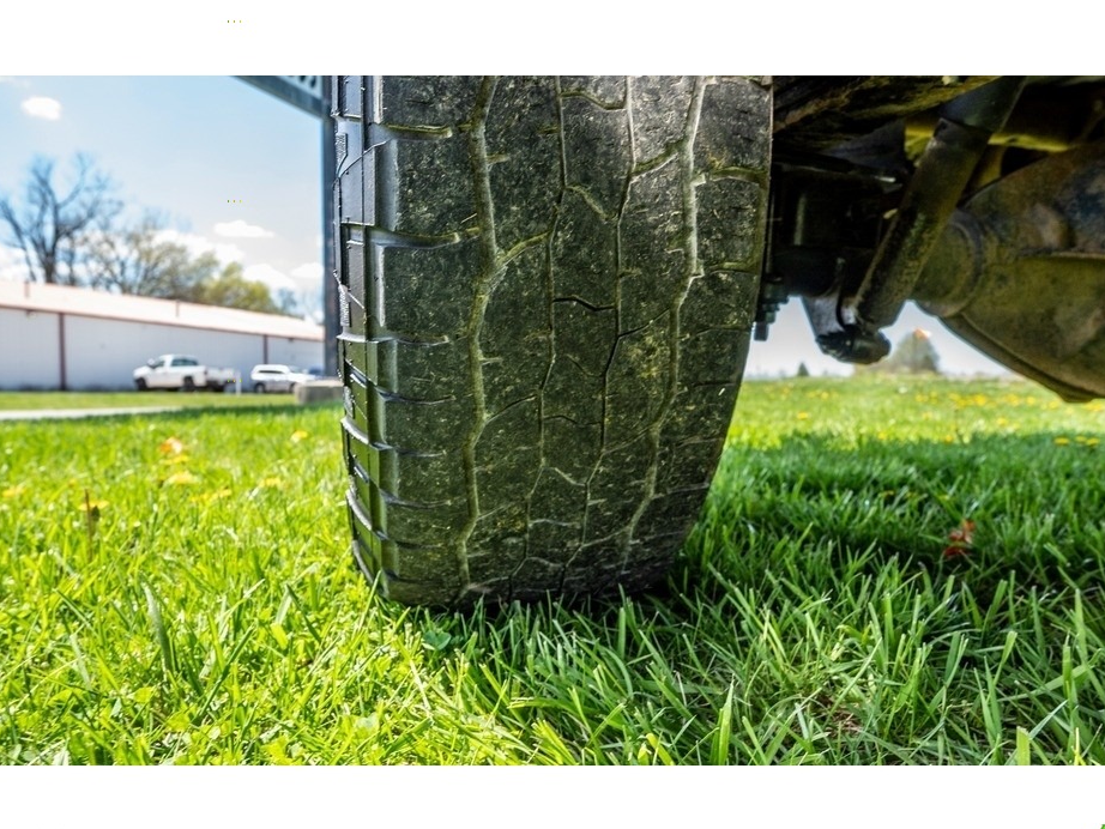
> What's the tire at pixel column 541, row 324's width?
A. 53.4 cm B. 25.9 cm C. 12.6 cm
B. 25.9 cm
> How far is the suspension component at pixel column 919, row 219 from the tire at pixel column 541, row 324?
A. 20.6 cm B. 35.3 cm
B. 35.3 cm
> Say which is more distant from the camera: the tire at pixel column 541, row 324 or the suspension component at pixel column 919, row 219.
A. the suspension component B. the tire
A. the suspension component
